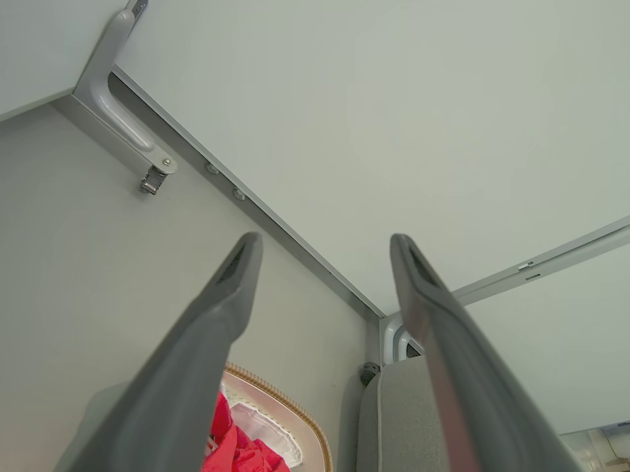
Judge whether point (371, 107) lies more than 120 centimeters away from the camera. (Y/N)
N
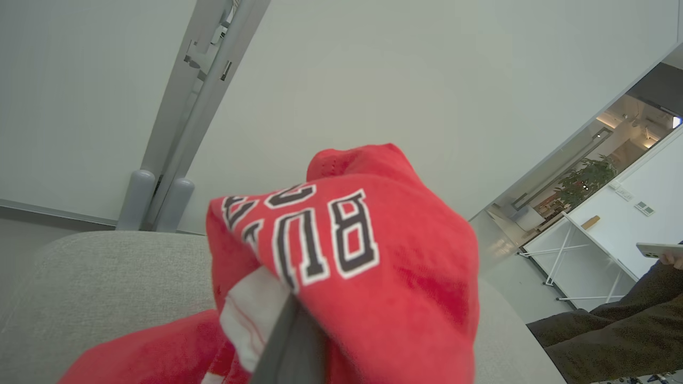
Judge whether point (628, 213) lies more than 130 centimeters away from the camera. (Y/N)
Y
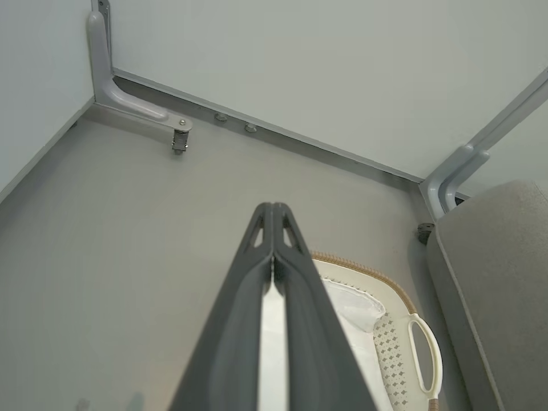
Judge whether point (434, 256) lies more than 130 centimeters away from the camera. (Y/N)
N
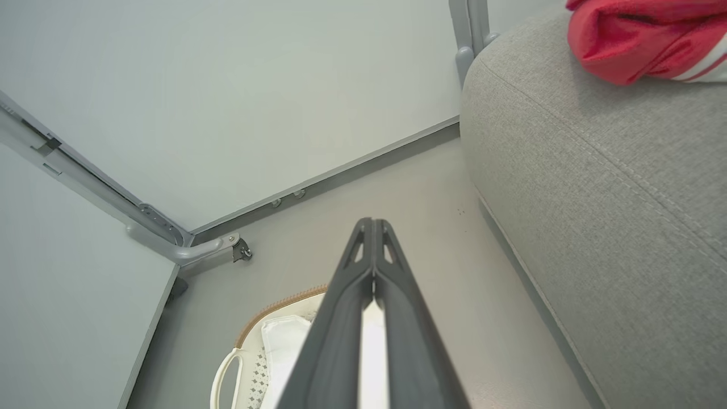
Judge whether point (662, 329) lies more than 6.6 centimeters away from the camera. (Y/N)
Y
